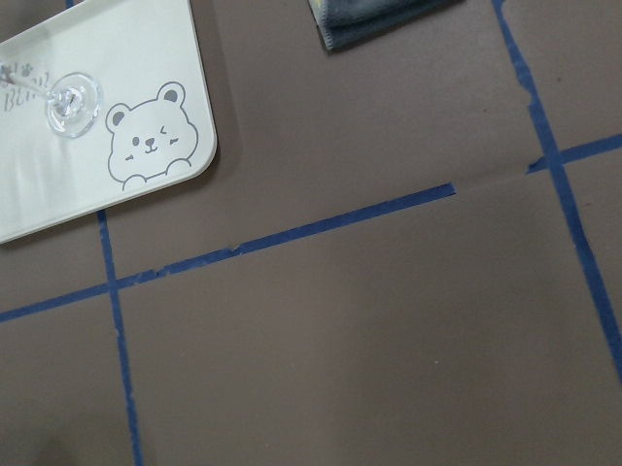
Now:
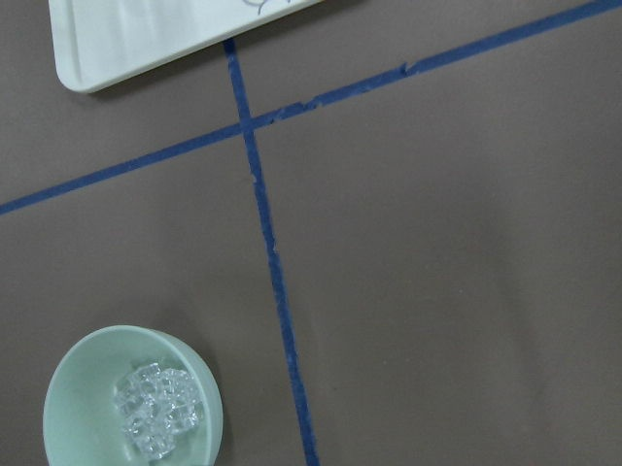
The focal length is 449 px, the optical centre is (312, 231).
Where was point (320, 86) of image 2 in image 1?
[168, 258]
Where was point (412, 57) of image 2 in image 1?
[237, 240]
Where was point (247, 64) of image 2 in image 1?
[114, 232]
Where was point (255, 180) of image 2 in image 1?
[118, 334]
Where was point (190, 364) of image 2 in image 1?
out of view
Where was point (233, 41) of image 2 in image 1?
[104, 211]
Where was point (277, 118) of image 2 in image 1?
[136, 282]
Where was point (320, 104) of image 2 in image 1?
[168, 273]
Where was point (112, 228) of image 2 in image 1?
[8, 365]
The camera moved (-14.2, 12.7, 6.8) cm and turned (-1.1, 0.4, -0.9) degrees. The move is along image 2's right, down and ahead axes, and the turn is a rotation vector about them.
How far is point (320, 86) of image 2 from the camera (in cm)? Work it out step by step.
Same point in image 1: (168, 258)
Lens distortion: small
With the camera's turn undone = (168, 258) rotated by (1.1, -0.4, 0.9) degrees = (164, 247)
Shift in y = 247 - 86 = 161 px
Pixels from centre = 247 - 231 = 16 px
Depth = (focal length * move down - pixels from centre * move ahead) / shift = (449 * 12.7 - 16 * 6.8) / 161 = (5702.3 - 108.8) / 161 = 5593.5 / 161 = 34.7 cm
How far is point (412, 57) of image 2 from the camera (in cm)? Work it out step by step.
Same point in image 1: (237, 240)
Lens distortion: small
With the camera's turn undone = (237, 240) rotated by (1.1, -0.4, 0.9) degrees = (234, 230)
Shift in x = 234 - 412 = -178 px
Pixels from centre = 234 - 312 = -78 px
Depth = (focal length * move right - pixels from centre * move ahead) / shift = (449 * (-14.2) - (-78) * 6.8) / (-178) = (-6375.8 - (-530.4)) / (-178) = -5845.4 / (-178) = 32.8 cm
